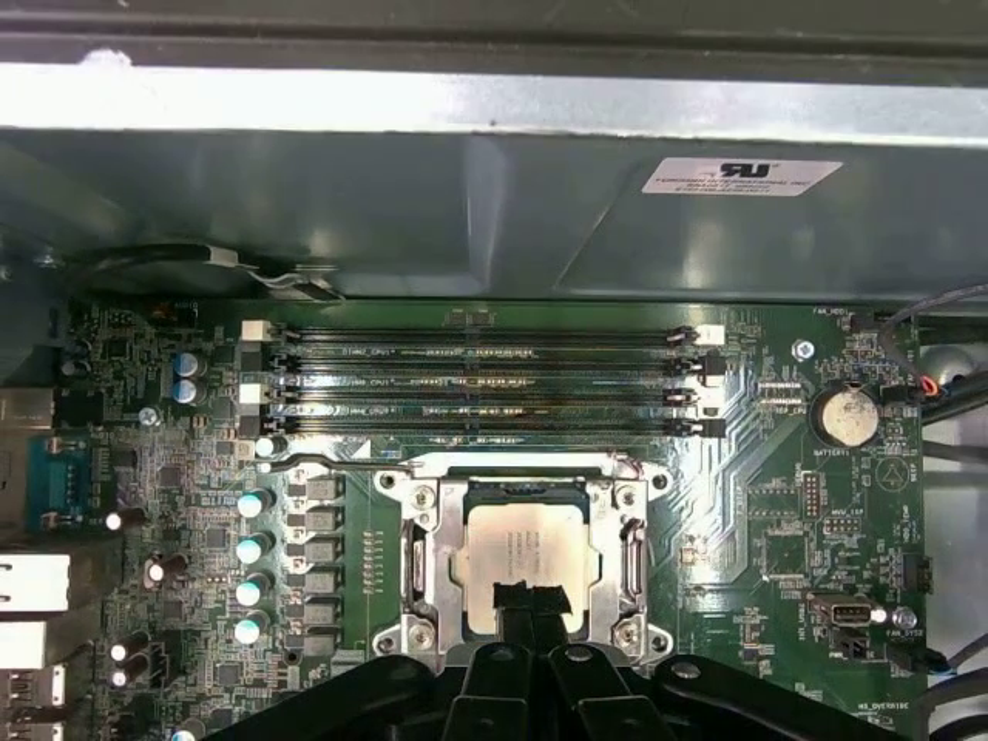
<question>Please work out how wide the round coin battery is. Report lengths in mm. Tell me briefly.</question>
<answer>24 mm</answer>
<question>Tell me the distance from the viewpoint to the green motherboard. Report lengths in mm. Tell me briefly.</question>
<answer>217 mm or so.</answer>
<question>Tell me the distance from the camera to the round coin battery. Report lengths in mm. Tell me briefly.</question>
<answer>It's about 213 mm away.</answer>
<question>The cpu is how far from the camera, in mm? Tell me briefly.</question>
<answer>Approximately 206 mm.</answer>
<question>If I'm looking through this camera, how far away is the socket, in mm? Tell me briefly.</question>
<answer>Roughly 208 mm.</answer>
